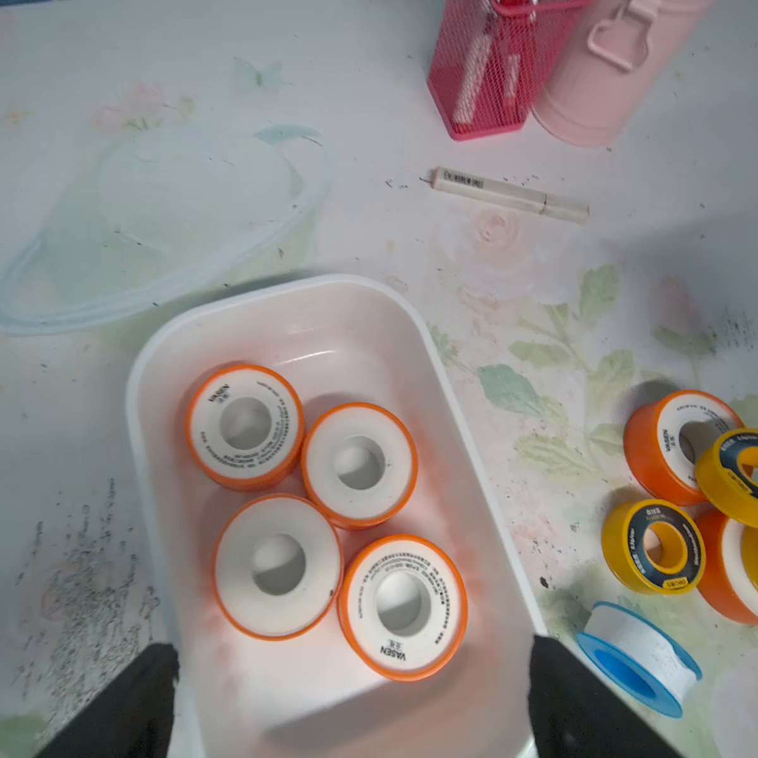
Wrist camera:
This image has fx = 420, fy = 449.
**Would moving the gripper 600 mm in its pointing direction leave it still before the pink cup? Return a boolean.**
False

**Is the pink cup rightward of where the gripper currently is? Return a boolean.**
True

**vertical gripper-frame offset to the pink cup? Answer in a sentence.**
In the gripper frame, the pink cup's up/down displacement from the approach line is 168 mm up.

